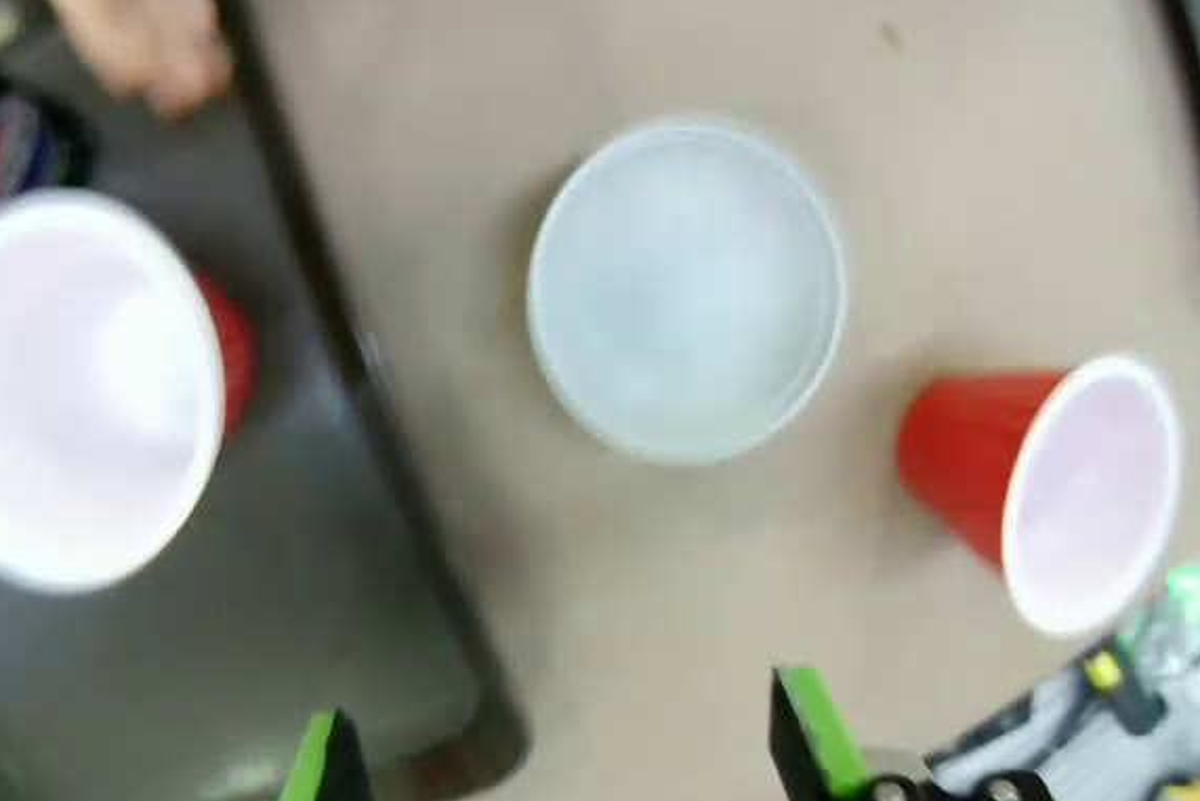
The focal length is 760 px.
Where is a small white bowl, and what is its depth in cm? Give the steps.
Pixel: (686, 268)
Opposite edges: (687, 120), (687, 463)
Size in the image = 463 − 120 = 343 px
Real size ≈ 13.2 cm
Depth = focal length × real size ÷ size in the image = 760 × 13.2 ÷ 343 = 29.2 cm
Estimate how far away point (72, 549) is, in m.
0.192
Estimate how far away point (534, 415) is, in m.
0.300
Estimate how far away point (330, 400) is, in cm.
28.5
